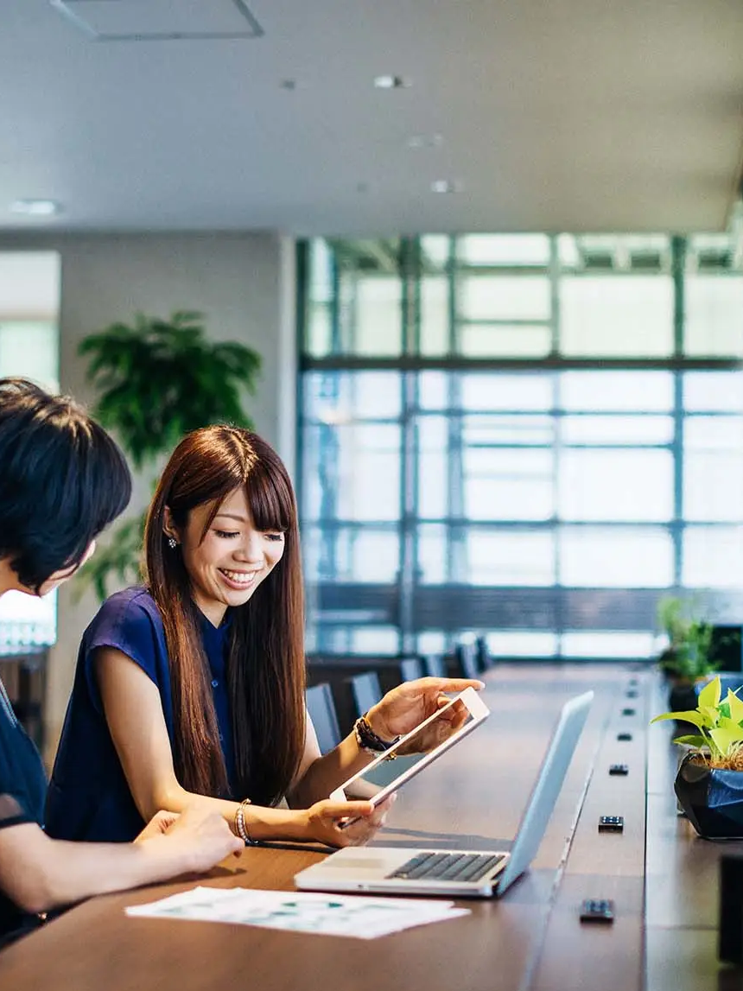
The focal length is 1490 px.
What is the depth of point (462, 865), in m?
1.90
